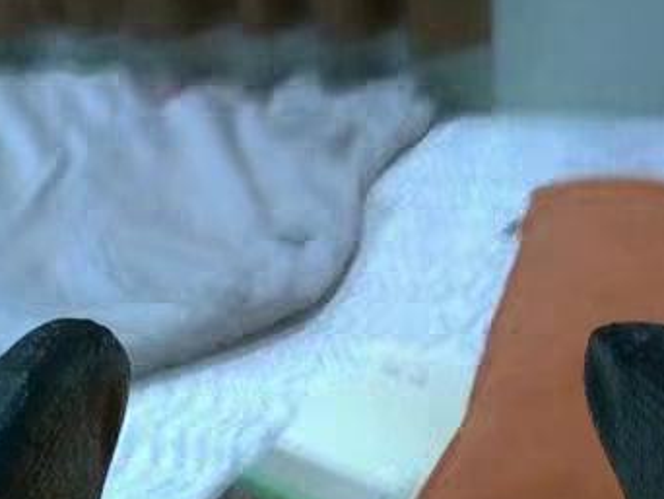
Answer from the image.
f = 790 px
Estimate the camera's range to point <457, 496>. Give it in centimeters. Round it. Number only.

35

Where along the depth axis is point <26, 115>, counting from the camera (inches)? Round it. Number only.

47

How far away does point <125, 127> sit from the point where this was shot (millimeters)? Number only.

1152

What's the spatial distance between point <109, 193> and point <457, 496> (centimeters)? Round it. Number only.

69

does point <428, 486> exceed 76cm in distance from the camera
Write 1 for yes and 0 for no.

0

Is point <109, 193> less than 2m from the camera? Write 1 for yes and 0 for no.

1

